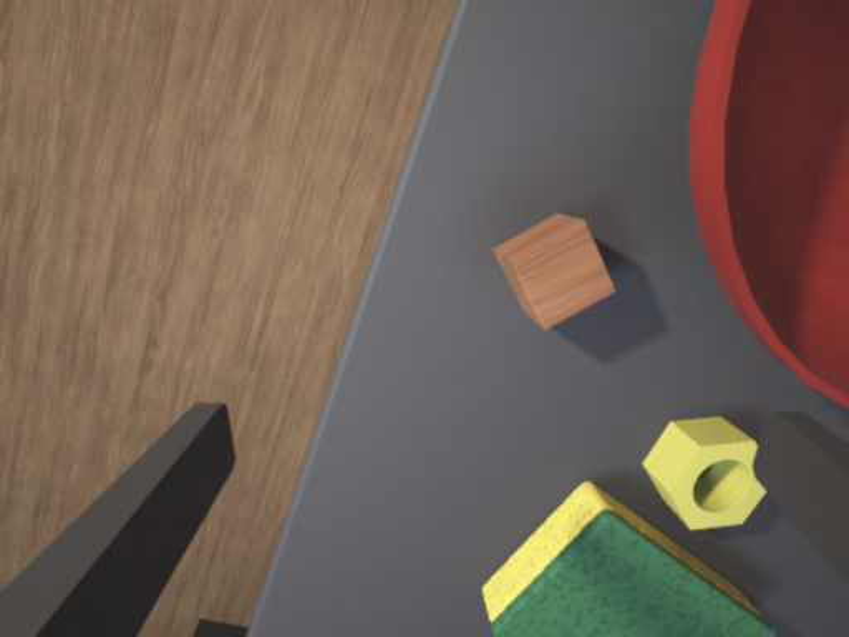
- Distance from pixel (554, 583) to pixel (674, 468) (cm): 6.6
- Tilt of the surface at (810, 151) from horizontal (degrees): 0
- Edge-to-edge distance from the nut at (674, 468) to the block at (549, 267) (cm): 7.7
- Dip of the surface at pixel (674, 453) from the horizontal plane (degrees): 90
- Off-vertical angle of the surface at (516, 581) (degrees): 2
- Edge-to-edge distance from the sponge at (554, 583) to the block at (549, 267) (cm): 8.3
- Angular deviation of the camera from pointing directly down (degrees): 17
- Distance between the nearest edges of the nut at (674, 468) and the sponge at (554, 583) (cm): 1.3
